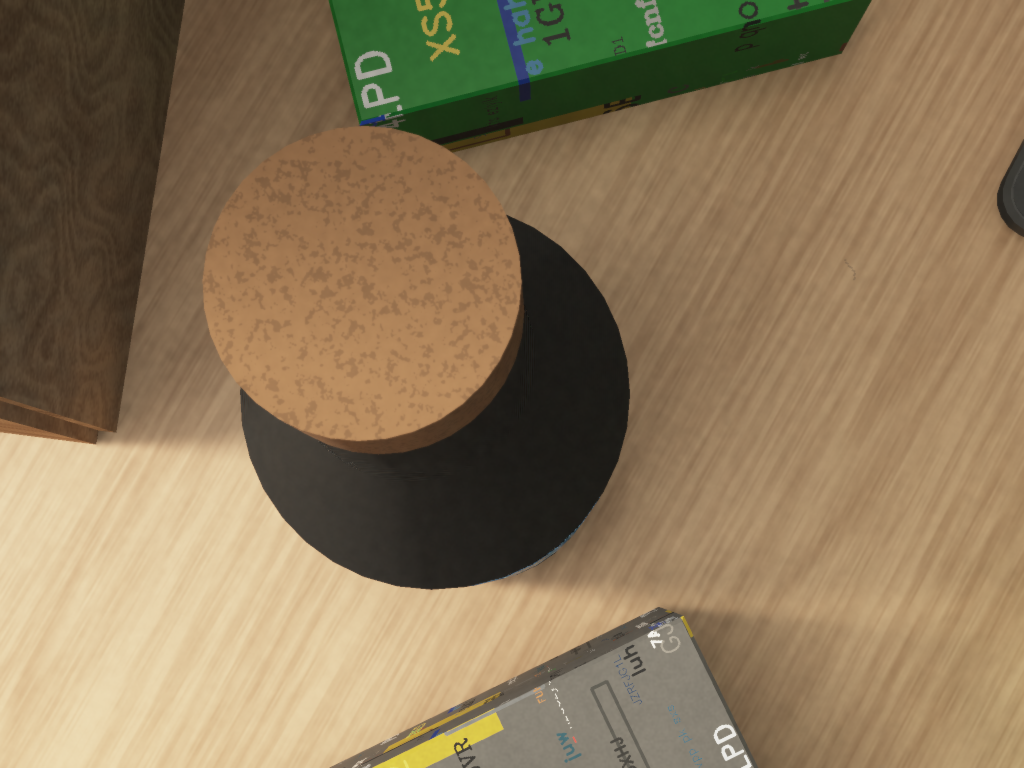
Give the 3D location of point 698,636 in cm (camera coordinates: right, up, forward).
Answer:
(4.4, -6.0, 36.8)

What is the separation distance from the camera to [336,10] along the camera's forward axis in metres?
0.34

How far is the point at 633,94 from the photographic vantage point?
0.37m

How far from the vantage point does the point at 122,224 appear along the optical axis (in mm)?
361

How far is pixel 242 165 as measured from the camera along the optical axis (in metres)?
0.38

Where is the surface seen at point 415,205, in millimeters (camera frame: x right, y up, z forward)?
(-9, 17, 146)

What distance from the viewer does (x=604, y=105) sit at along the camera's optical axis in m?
0.38

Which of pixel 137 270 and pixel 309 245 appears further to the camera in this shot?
pixel 137 270

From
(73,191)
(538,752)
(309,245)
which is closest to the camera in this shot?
(309,245)

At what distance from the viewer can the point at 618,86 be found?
363mm

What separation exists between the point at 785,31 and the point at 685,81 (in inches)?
1.15

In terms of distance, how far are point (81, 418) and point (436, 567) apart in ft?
0.50

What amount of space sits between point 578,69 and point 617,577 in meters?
0.12

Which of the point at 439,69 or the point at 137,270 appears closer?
the point at 439,69

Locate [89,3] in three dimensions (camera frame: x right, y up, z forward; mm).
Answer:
(-87, 79, 320)

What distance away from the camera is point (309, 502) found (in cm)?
21.9

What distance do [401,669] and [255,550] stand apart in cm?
4.5

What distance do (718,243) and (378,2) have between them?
3.98 inches

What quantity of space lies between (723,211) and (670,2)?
0.191 feet

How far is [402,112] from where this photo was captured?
343mm

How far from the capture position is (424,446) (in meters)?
0.16

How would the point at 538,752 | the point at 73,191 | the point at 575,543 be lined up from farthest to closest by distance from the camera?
the point at 575,543 → the point at 73,191 → the point at 538,752
